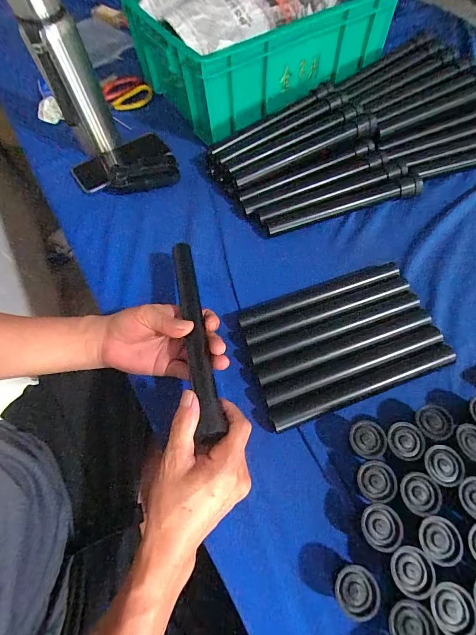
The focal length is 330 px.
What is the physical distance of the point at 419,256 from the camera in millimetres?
456

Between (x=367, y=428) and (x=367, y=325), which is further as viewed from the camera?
(x=367, y=325)

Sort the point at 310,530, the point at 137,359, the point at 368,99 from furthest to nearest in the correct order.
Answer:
the point at 368,99, the point at 137,359, the point at 310,530

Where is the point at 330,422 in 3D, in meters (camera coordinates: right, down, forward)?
(0.100, 0.113, 0.353)

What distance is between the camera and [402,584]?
27.1 centimetres

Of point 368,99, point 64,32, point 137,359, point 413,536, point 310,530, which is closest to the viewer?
point 413,536

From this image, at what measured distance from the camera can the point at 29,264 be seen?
4.235ft

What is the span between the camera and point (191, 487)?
27.3 cm

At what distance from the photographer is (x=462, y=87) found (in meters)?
0.559

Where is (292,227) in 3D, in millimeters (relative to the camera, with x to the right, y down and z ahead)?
(82, -133, 482)

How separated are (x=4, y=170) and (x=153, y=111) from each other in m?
0.939

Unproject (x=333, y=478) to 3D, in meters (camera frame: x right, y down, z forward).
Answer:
(0.098, 0.164, 0.335)

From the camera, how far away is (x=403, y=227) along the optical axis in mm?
474

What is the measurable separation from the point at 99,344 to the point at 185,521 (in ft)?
0.676

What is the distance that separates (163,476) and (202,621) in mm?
239

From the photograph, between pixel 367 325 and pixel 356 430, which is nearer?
pixel 356 430

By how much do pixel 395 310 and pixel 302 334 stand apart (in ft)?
0.404

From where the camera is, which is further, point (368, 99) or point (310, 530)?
point (368, 99)

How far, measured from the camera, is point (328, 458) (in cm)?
34.2

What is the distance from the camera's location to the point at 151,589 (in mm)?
266

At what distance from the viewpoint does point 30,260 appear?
1.292 m

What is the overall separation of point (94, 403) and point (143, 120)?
0.514m

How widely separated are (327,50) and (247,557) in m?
0.753
